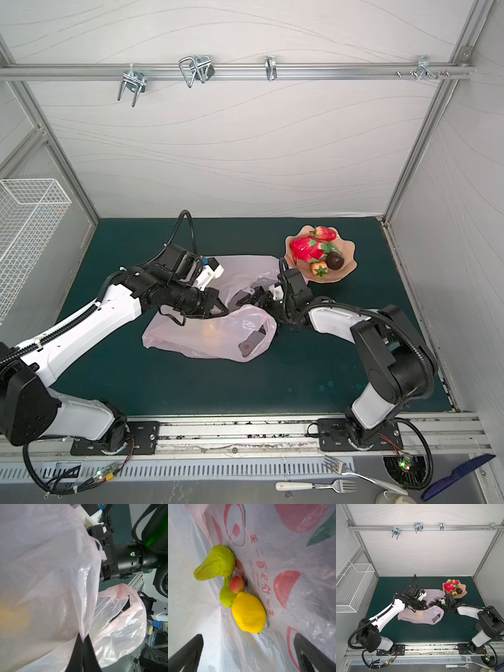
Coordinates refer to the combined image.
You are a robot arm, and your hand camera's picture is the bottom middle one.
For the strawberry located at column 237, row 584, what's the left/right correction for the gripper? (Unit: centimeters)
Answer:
1.8 to the left
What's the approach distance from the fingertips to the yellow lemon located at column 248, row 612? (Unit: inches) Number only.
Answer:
3.1
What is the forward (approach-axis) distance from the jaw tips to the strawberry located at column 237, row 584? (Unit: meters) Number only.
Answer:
0.126
